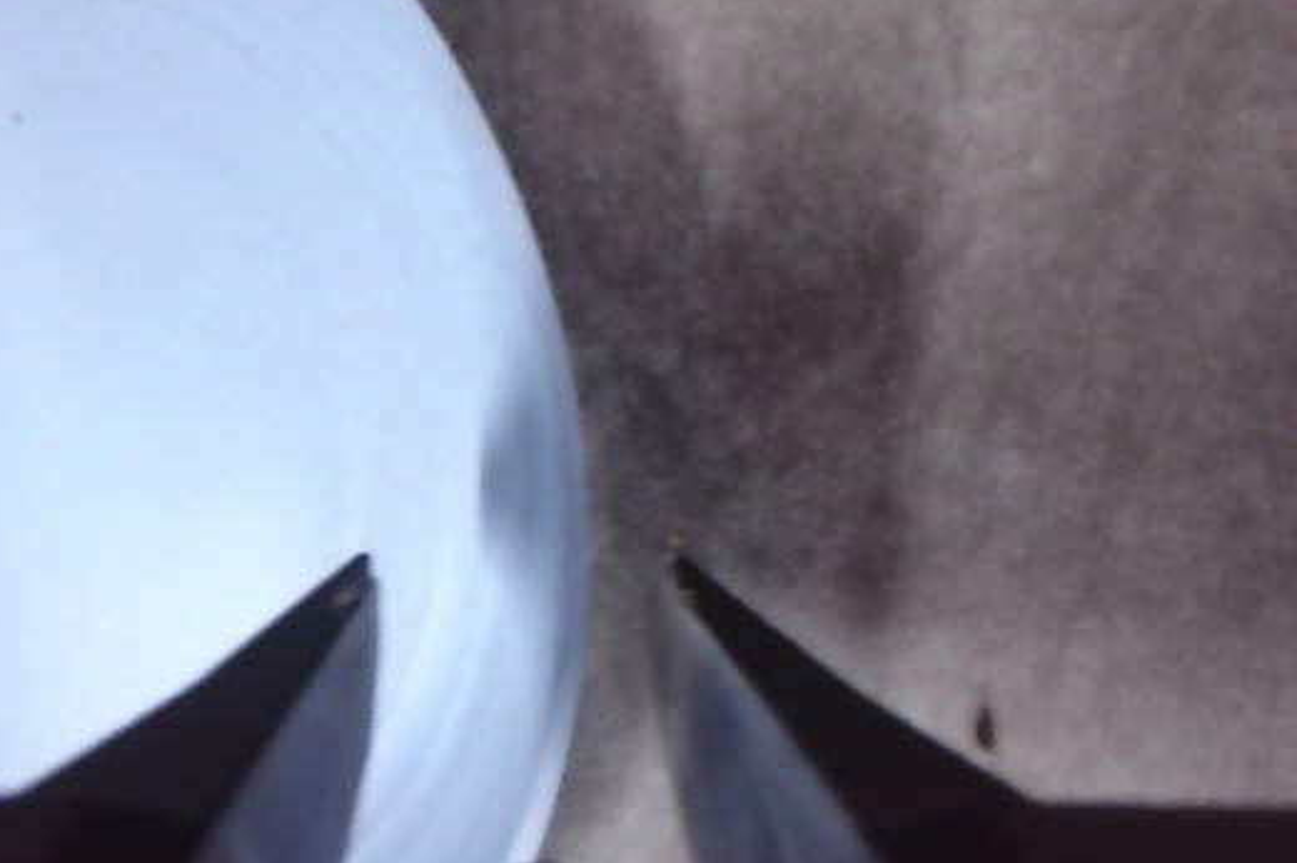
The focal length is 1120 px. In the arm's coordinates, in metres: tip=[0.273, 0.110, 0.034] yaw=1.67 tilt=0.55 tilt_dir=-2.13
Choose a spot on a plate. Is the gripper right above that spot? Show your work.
Plate: at (78, 270)
Where the gripper would land: (576, 607)
Offset right in the picture ≈ -0.078 m
Offset up in the picture ≈ 0.041 m
Picture right, in the arm's axes = (cos(yaw), sin(yaw)) = (cos(1.67), sin(1.67)) = (-0.099, 0.995)
Picture up, in the arm's axes = (-sin(yaw), cos(yaw)) = (-0.995, -0.099)
Move = offset right · picture right + offset up · picture up = -0.078 · (-0.099, 0.995) + 0.041 · (-0.995, -0.099) = (-0.033, -0.082) m
Goal = tip + move = (0.273, 0.110) + (-0.033, -0.082) = (0.240, 0.028) m
Distance to move = √((-0.033)² + (-0.082)²) = 0.088 m
Lined up (within 0.02 m)? 0.088 ≥ 0.02, so no
